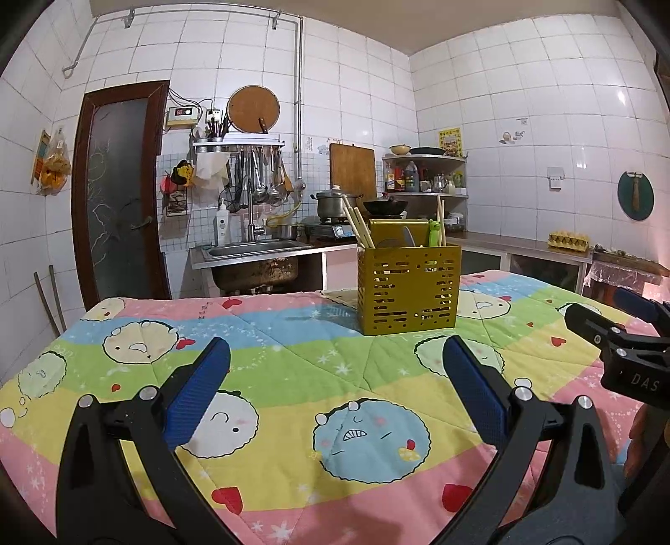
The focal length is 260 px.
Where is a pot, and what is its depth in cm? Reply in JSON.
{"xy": [329, 201], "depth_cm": 148.1}
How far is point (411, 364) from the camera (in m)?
0.280
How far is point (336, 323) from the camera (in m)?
0.399
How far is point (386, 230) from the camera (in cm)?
41.8
